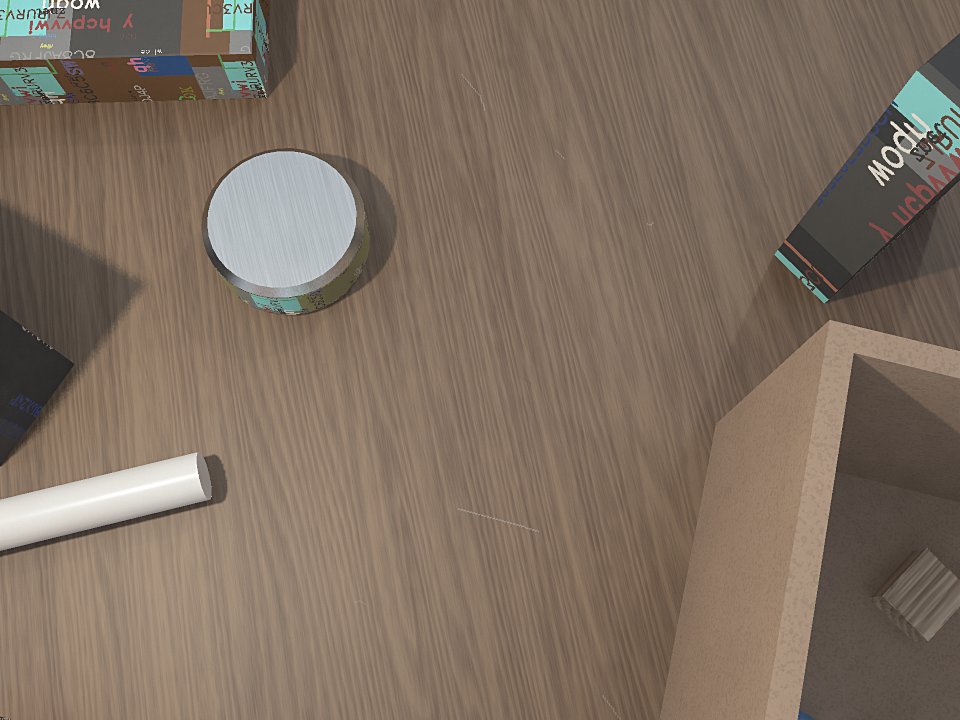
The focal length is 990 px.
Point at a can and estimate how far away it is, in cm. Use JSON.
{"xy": [286, 231], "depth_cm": 50.9}
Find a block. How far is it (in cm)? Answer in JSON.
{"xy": [919, 595], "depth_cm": 47.4}
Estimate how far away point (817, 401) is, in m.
0.347
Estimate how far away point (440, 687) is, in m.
0.480
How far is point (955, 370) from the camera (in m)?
0.351
